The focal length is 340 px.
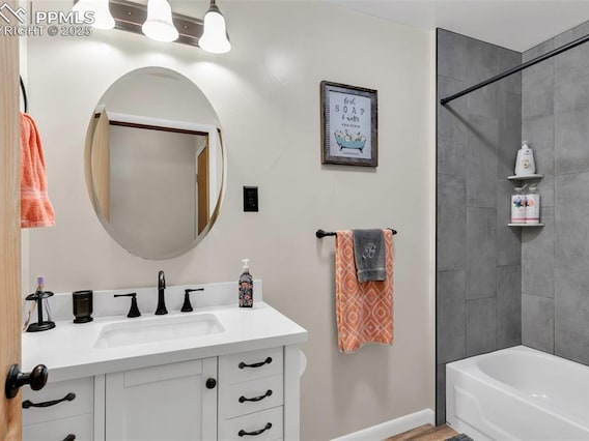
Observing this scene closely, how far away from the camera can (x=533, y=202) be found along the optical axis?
241 cm

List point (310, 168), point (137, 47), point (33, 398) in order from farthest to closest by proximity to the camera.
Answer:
point (310, 168), point (137, 47), point (33, 398)

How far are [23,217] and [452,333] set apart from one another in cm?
238

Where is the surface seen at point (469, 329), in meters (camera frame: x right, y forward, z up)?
(1.20, 2.35, -0.75)

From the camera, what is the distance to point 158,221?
5.25 feet

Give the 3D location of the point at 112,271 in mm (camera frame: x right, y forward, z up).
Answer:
(-799, 1521, -226)

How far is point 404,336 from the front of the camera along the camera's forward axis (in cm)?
220

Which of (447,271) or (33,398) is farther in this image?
(447,271)

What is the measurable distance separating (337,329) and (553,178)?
1859 mm

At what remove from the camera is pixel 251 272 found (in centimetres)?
179

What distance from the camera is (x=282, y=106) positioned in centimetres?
186

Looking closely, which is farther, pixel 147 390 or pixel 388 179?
pixel 388 179

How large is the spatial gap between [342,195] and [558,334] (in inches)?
71.9

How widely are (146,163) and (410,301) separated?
175cm

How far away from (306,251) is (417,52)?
1494mm

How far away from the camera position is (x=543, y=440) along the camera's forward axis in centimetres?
170

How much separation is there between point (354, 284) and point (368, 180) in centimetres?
63

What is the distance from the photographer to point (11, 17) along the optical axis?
0.63 meters

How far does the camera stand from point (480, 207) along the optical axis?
241 centimetres

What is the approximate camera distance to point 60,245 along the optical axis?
145 cm

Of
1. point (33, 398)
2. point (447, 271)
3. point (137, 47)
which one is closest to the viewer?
point (33, 398)

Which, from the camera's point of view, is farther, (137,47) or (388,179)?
(388,179)

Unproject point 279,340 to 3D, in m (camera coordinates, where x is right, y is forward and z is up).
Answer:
(-0.05, 1.23, -0.43)
